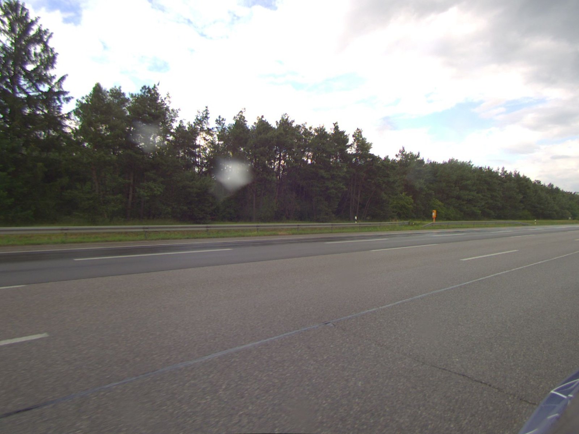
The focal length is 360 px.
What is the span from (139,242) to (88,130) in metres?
15.4

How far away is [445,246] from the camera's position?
55.8 ft

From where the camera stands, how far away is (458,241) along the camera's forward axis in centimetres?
2062

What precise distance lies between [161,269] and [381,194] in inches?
1902

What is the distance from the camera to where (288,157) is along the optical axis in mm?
41680

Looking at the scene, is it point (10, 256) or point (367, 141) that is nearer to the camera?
point (10, 256)

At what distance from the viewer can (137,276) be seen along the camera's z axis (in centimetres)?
820

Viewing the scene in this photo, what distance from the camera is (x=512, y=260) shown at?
11.9 m

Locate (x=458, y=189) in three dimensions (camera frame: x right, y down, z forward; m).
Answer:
(34.02, -5.29, 74.04)

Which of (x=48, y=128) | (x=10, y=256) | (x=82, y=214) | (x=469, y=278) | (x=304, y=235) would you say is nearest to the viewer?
(x=469, y=278)

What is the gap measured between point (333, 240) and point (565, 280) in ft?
38.7

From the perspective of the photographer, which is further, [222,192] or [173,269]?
[222,192]

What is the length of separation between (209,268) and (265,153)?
3079 cm

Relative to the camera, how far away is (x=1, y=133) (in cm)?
2253

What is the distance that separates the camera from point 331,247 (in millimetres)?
15673

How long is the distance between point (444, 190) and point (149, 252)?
76.1 meters

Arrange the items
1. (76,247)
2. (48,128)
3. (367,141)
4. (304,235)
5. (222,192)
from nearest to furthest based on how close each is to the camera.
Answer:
(76,247) → (304,235) → (48,128) → (222,192) → (367,141)

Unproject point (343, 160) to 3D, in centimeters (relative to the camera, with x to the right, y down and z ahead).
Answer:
(769, -785, 5203)

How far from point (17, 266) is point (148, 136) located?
2295 cm

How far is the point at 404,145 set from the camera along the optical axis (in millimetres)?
75004

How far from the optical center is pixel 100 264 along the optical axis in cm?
989

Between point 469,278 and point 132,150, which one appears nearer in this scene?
point 469,278

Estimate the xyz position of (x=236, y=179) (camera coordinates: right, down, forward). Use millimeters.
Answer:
(-6340, -4266, 42173)
